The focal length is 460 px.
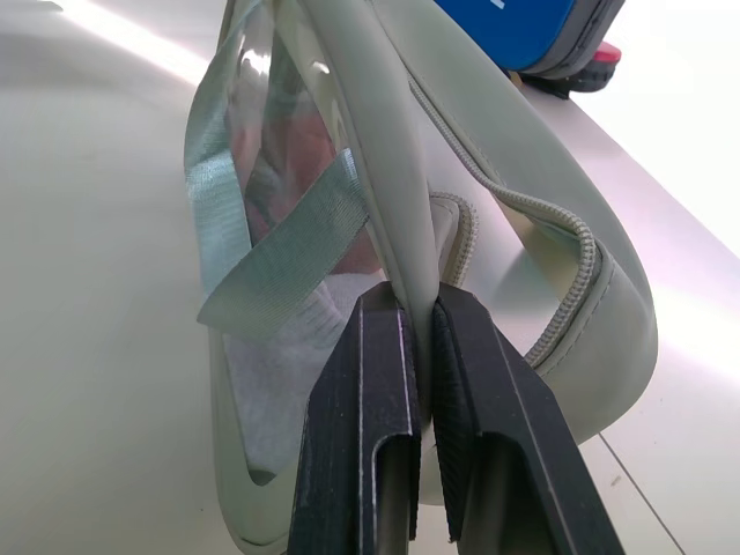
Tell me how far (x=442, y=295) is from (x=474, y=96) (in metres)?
0.07

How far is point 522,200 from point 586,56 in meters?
0.52

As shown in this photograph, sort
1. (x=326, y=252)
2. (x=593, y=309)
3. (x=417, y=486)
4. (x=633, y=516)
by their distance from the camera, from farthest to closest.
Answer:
(x=633, y=516) → (x=326, y=252) → (x=593, y=309) → (x=417, y=486)

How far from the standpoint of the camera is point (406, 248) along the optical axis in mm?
83

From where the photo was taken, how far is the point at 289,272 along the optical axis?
130mm

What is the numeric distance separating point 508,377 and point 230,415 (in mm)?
153

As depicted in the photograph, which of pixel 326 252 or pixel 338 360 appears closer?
pixel 338 360

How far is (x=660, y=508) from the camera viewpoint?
263 millimetres

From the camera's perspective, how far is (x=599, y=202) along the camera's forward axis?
4.39 inches

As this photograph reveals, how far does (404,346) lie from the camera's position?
0.07 m

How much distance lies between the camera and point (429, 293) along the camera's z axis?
8.1cm

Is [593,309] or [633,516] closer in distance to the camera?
[593,309]

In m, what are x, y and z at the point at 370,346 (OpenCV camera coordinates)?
(0.001, 0.010, 0.069)

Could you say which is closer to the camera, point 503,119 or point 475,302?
point 475,302

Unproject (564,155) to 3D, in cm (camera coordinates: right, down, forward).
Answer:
(5.3, -3.2, 12.0)

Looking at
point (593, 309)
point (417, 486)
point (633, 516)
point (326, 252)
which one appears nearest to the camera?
point (417, 486)

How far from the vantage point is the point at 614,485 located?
0.26m

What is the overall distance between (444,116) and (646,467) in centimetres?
27.5

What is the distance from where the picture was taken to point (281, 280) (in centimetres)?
13.3

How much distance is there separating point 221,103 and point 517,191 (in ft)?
0.47

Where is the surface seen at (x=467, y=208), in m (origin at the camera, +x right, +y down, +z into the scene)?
(0.022, -0.015, 0.100)

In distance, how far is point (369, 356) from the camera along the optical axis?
6.7 cm
